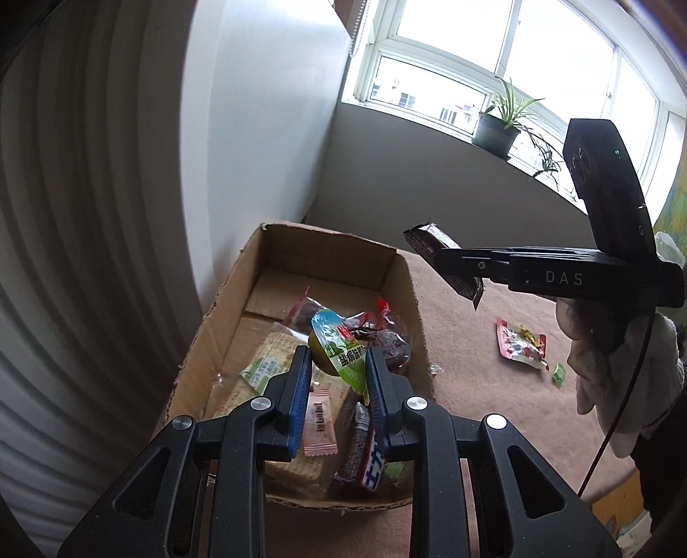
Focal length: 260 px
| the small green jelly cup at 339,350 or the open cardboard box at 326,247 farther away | the open cardboard box |
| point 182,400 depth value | 132 millimetres |
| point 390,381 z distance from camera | 89 millimetres |
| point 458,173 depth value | 686 millimetres |
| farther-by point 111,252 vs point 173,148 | 71 millimetres |
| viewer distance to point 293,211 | 545 millimetres |
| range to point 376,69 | 1042 millimetres |
